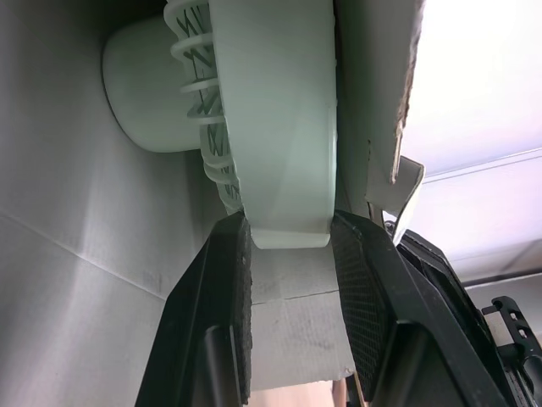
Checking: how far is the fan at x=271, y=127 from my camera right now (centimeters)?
7.5
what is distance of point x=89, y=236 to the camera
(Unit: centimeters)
9.4
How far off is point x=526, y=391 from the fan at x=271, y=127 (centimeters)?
14.9
